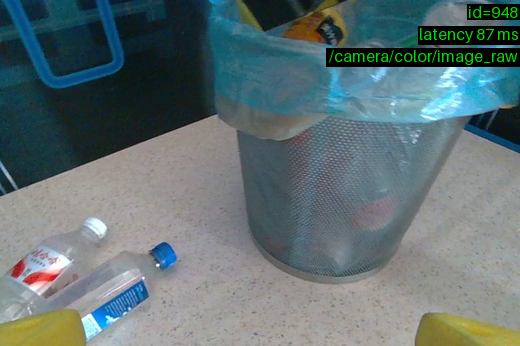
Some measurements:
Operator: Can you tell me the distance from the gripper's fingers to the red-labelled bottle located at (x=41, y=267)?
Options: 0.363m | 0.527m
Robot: 0.363m
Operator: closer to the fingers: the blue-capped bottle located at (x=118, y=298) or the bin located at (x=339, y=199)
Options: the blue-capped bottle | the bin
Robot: the bin
